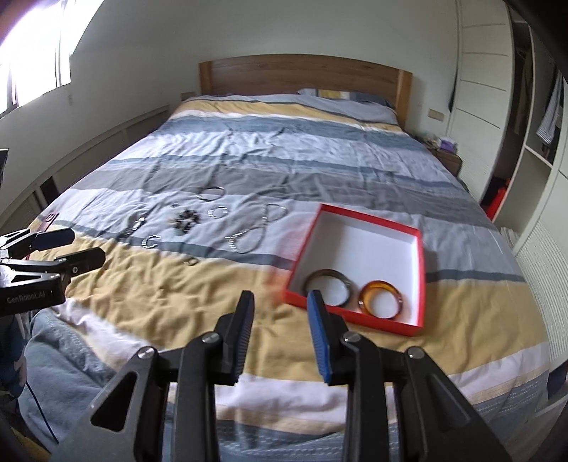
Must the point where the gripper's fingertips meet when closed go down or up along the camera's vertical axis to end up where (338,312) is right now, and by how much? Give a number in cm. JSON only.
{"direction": "down", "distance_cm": 6.0}

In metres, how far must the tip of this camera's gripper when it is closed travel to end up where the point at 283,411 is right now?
0.171

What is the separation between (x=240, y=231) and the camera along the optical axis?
421mm

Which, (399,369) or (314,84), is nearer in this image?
(399,369)

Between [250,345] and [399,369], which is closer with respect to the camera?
[399,369]

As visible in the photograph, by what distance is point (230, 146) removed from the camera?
789 millimetres

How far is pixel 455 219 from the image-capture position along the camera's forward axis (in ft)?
1.512

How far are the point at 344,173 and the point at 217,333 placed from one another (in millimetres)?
634

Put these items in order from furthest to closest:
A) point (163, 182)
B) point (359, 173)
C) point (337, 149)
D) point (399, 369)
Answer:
point (337, 149), point (359, 173), point (163, 182), point (399, 369)

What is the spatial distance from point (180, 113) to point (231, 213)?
134.6cm

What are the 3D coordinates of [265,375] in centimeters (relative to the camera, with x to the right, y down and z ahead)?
(-2.0, 16.7, 23.1)

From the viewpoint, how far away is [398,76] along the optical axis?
4.038ft

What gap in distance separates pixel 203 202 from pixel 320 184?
306 mm

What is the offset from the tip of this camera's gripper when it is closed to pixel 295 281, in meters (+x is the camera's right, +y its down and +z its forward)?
(0.021, 0.028, 0.201)

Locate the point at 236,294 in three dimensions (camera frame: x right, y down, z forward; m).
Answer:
(-0.067, 0.082, 0.316)

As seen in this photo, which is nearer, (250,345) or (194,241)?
(250,345)

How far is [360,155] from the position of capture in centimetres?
75.2

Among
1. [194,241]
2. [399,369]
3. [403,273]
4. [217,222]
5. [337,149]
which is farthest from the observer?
[337,149]

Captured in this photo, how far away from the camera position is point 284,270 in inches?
13.83

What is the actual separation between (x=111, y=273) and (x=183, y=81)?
2145mm

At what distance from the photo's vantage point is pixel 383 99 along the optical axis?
53.93 inches

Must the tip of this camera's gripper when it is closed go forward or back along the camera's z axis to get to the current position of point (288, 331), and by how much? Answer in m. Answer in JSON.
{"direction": "forward", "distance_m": 0.149}

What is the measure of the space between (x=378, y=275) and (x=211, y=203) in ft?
1.292

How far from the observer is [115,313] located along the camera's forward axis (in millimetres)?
262

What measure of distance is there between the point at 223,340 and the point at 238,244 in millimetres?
325

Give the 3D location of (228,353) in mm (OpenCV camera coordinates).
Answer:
(-19, 42, 71)

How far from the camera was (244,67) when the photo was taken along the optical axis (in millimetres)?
1433
